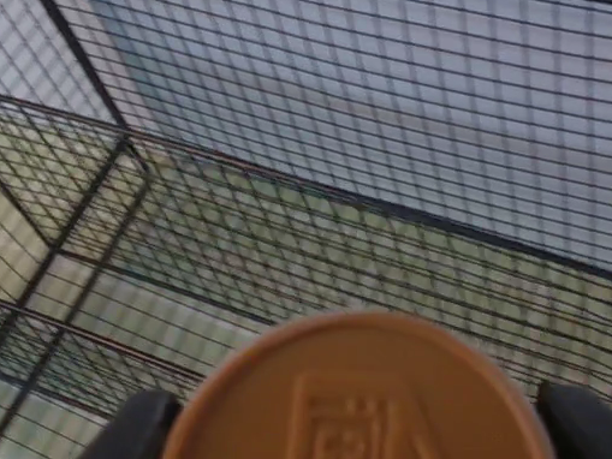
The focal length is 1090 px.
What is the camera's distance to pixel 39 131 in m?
0.708

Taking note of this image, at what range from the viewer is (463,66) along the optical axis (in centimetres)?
49.3

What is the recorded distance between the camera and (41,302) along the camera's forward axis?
2.279 ft

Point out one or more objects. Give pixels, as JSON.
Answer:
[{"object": "large black wire-mesh rack", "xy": [370, 93]}]

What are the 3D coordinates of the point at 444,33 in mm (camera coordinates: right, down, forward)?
(61, -87, 478)

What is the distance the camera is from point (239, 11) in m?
0.526

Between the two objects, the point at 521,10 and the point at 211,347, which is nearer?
the point at 521,10

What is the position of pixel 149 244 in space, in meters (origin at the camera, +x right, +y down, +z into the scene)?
(-0.100, 0.009, 0.698)

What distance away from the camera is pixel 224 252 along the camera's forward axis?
668 mm

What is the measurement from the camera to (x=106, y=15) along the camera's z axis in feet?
1.908

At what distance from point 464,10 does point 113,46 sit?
0.233 meters

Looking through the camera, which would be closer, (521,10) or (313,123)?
(521,10)

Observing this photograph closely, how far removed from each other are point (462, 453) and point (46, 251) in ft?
2.140

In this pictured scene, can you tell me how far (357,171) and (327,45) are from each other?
11.5 cm

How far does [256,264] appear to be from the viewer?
2.201 ft

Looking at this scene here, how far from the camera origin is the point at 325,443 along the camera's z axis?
0.296ft

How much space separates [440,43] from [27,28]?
0.258 m

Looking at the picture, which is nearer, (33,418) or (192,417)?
(192,417)
